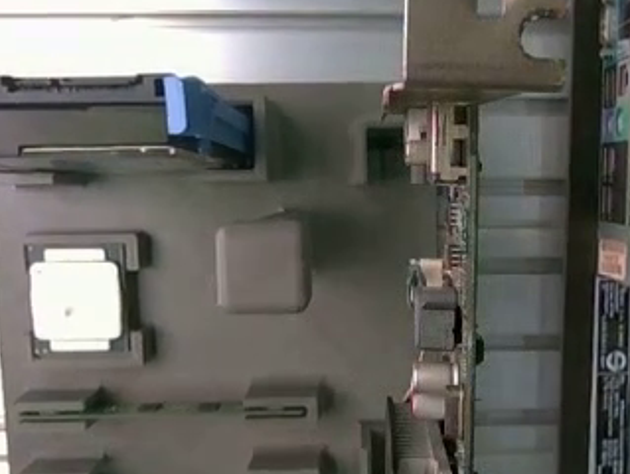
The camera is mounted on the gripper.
Q1. What depth does the camera see the card at (447, 316) at, in cm? Roughly is fine. Answer in JSON.
A1. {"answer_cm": 14}

Q2. What depth does the camera see the spot at pixel (512, 70) at, in cm? Roughly is fine. Answer in JSON.
A2. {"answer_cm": 12}

Q3. What depth does the camera see the spot at pixel (500, 245) at, in cm? Roughly is fine. Answer in JSON.
A3. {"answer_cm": 39}

Q4. What depth does the camera see the spot at pixel (62, 190) at, in cm? Roughly is fine. Answer in JSON.
A4. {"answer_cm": 40}

